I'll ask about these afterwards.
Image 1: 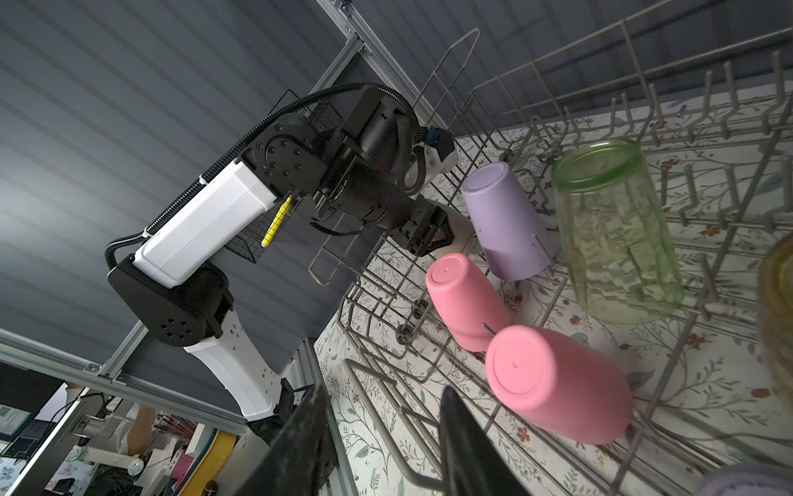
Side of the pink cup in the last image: right.
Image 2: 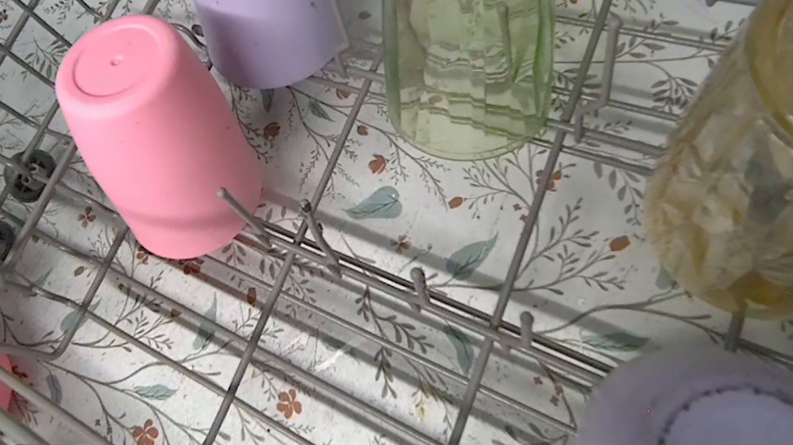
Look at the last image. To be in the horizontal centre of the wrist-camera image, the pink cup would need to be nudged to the right.
